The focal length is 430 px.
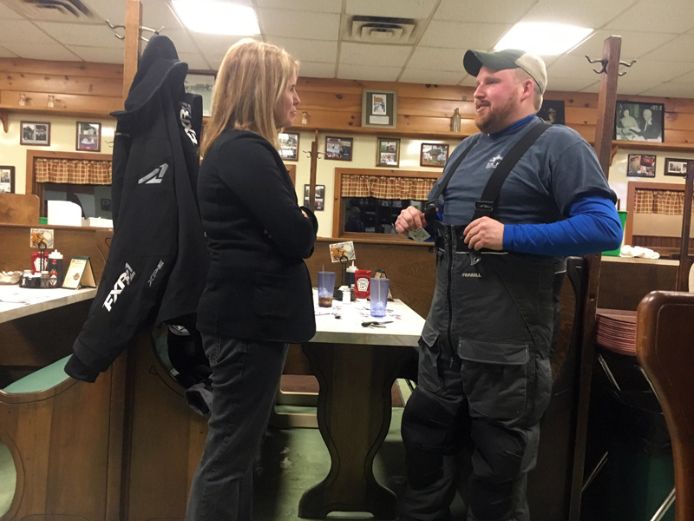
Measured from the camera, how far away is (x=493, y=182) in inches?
44.4

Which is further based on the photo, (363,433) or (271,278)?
(363,433)

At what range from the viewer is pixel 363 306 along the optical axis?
1.98 m

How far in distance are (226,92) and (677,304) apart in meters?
1.04

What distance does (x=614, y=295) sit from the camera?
1967 millimetres

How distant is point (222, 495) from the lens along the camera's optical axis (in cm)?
107

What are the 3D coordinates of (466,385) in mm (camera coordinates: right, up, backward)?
(317, -331, -1143)

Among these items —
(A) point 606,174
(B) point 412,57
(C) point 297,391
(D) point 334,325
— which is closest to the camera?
(A) point 606,174

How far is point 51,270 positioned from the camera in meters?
1.99

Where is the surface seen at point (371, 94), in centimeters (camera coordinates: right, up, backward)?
(28, 190, -493)

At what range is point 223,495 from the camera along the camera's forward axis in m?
1.07

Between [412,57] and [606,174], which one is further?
[412,57]

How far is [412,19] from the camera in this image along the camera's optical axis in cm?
349

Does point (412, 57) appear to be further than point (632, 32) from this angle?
Yes

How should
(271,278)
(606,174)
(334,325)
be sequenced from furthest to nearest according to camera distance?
1. (334,325)
2. (606,174)
3. (271,278)

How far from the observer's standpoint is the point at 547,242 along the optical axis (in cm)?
104

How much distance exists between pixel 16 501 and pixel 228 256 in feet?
3.91

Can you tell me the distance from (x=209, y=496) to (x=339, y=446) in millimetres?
671

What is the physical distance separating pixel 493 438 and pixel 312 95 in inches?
180

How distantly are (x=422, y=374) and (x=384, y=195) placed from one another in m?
3.96

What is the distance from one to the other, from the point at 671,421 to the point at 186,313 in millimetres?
1124

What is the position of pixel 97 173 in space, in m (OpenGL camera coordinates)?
(-2.84, 0.99, -4.89)

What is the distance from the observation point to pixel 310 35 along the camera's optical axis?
3832 mm
